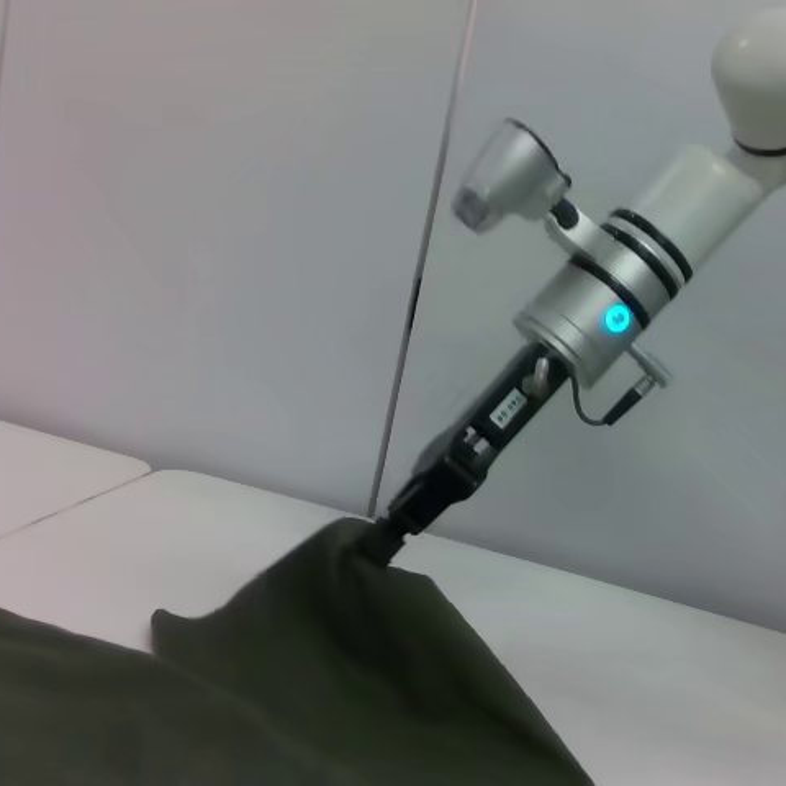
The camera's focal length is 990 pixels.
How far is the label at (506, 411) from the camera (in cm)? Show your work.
True size ≈ 1.9 cm
Edge pixels: (494, 424), (521, 395)
Size in the image = √((521 − 494)² + (424 − 395)²) = 40 px
Distance from the camera = focal length × true size ÷ size in the image = 990 × 1.9 ÷ 40 = 47.0 cm
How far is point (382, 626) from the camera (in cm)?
54.0
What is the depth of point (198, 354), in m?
0.82
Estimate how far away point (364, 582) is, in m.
0.54
